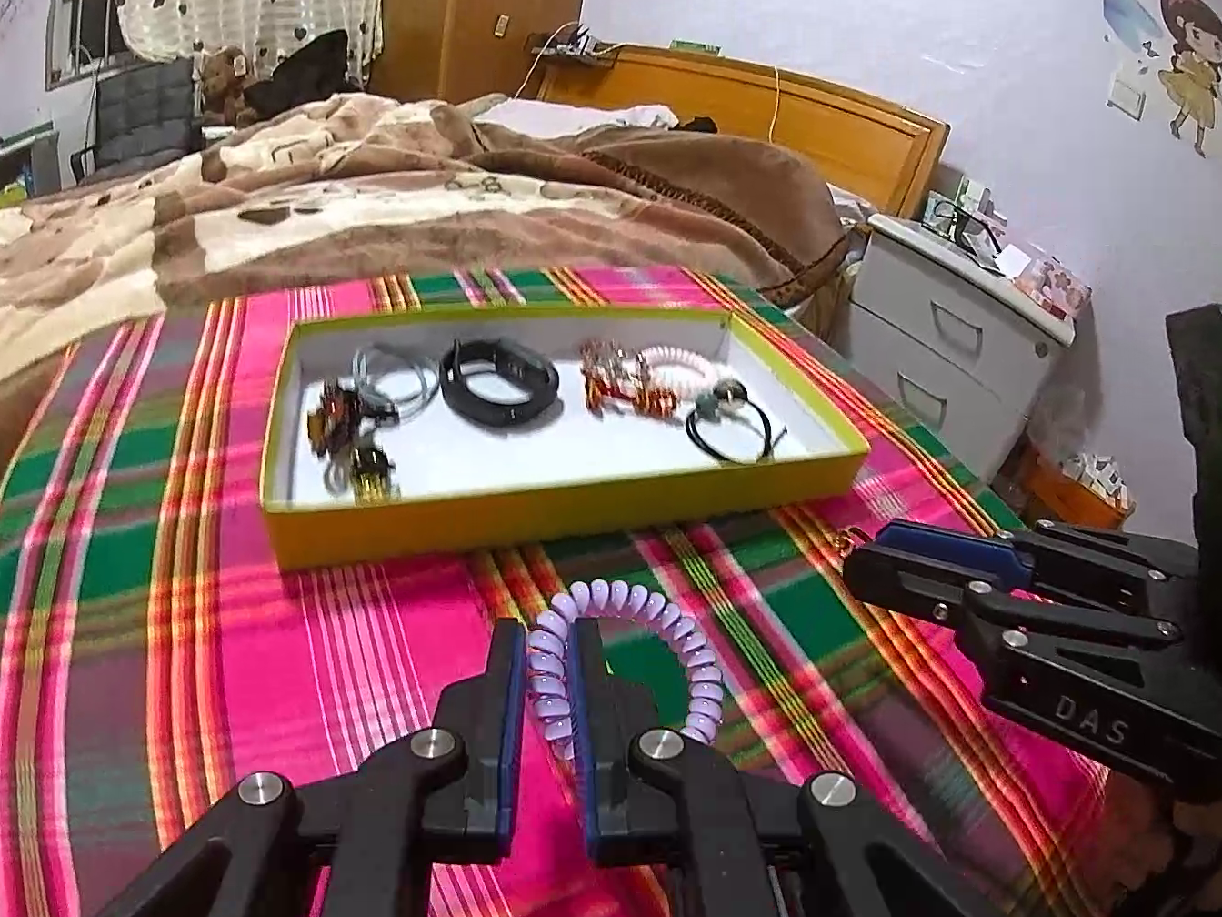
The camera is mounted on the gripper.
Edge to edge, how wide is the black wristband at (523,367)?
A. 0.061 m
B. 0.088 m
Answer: A.
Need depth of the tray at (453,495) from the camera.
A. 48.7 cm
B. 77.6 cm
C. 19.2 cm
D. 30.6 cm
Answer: C.
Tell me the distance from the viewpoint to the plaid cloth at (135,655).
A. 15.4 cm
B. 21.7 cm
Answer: A.
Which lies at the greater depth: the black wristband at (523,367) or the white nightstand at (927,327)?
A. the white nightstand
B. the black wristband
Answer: A.
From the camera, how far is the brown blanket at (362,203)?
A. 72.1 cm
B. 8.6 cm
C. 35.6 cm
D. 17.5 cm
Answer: A.
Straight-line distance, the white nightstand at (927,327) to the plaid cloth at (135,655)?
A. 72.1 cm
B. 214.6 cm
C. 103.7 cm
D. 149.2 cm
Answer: C.
